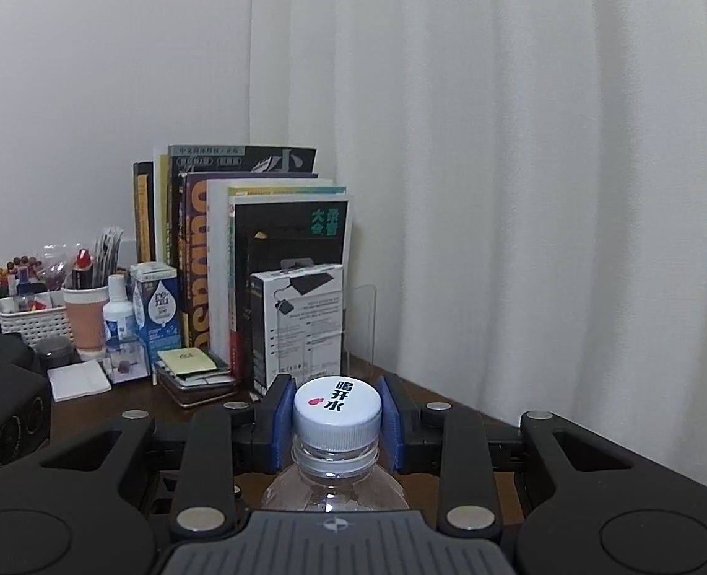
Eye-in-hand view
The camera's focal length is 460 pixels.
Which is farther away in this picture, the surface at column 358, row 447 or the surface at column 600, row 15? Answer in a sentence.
The surface at column 600, row 15, it's more distant.
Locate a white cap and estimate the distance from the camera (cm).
column 337, row 413, 12.3cm
